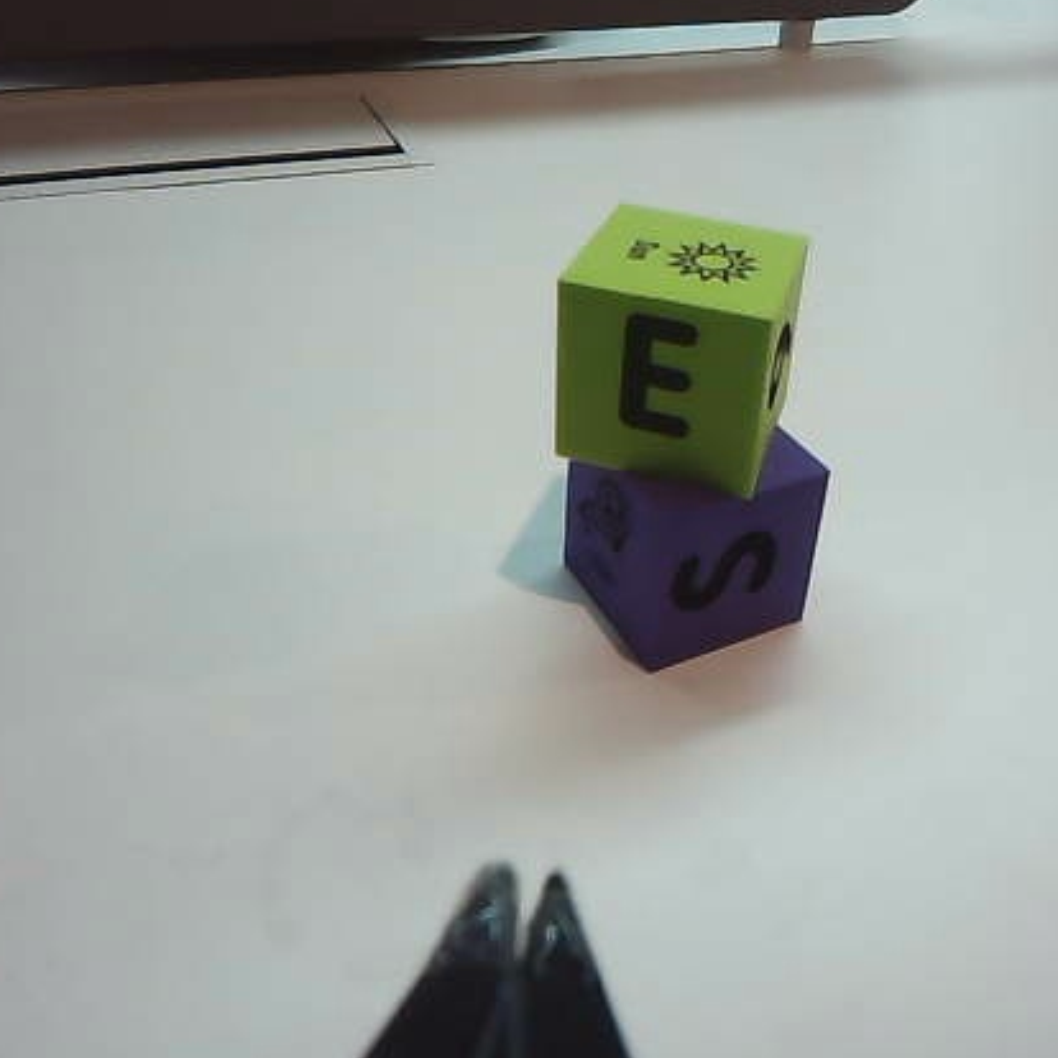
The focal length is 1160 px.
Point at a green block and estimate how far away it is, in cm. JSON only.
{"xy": [681, 371], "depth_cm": 26.9}
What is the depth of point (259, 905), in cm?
24.2
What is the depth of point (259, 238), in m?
0.505
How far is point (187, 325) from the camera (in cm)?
43.9
